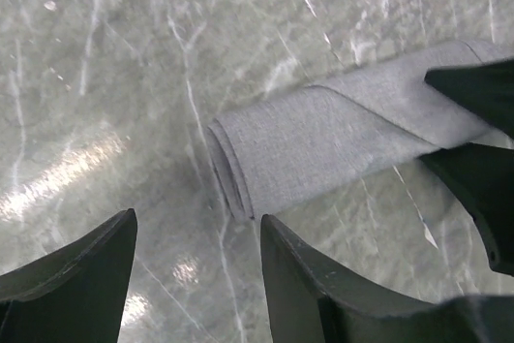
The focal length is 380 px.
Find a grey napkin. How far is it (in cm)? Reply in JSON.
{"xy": [284, 150], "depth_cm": 26.7}
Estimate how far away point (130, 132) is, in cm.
28.2
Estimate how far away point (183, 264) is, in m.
0.291
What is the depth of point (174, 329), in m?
0.291
